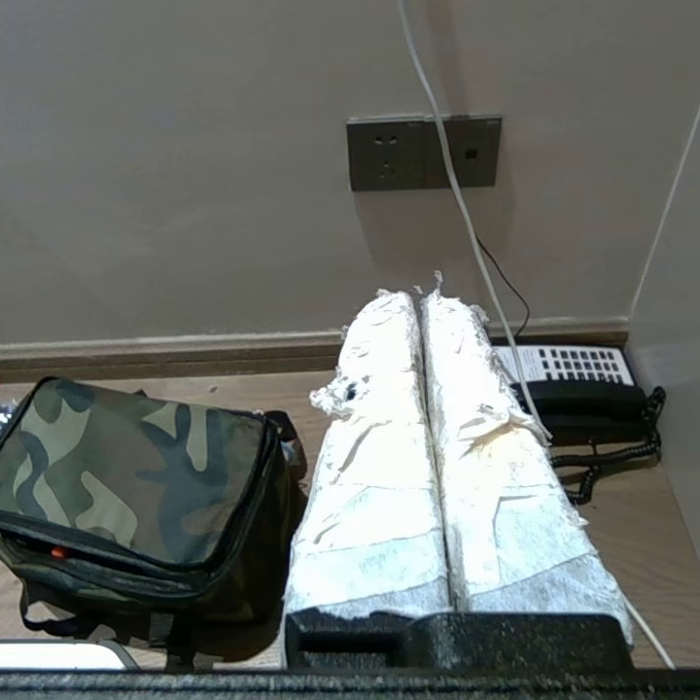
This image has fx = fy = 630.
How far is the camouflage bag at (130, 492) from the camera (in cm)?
67.8
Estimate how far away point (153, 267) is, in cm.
87.0
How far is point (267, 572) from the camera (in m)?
0.72
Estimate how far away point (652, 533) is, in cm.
79.4
